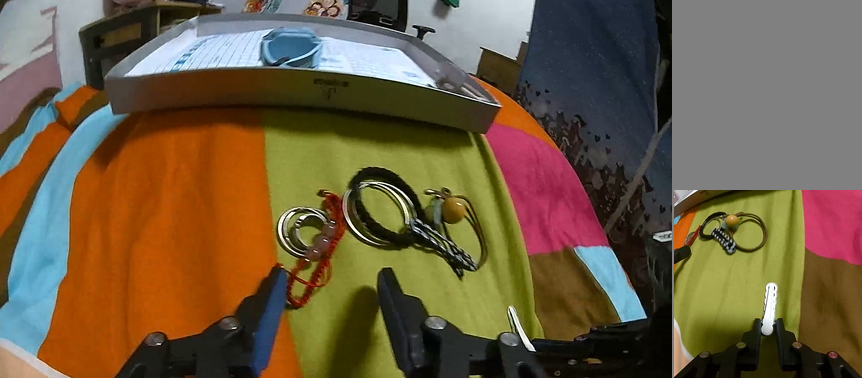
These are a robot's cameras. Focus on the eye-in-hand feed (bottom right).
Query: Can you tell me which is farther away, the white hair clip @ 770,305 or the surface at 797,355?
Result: white hair clip @ 770,305
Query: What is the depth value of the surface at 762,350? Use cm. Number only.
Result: 9.4
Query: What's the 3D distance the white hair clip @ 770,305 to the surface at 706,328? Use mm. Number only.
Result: 70
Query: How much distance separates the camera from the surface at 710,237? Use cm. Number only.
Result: 14.7
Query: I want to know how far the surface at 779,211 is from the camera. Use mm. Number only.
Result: 135
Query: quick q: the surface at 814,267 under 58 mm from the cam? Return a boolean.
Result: false
